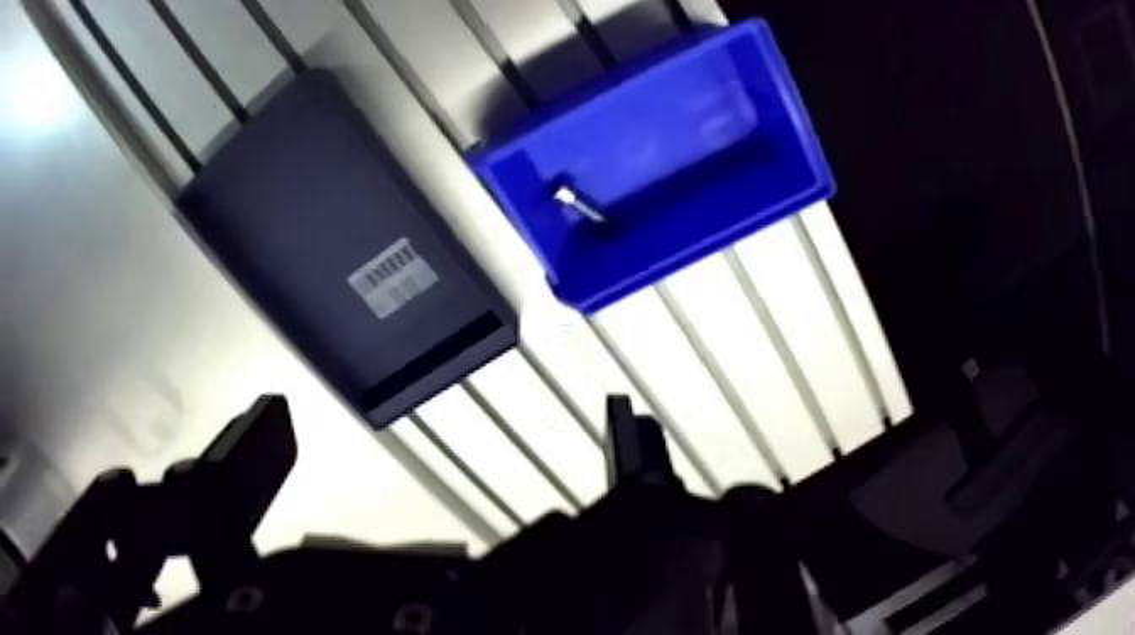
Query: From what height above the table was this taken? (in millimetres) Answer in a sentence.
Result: The camera is at 386 mm.
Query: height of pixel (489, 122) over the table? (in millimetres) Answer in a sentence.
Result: It's 0 mm up.
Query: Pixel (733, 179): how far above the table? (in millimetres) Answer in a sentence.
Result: It's 16 mm up.
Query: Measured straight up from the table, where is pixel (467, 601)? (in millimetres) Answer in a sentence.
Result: Its height is 326 mm.
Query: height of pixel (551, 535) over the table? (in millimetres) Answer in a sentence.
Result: Its height is 308 mm.
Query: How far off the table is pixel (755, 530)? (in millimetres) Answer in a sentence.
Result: It's 306 mm up.
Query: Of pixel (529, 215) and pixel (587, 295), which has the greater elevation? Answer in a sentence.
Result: Pixel (587, 295) is higher.
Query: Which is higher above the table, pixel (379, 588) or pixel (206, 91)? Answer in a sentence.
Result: Pixel (379, 588) is higher.
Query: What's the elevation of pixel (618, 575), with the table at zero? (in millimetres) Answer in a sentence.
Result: It's 311 mm up.
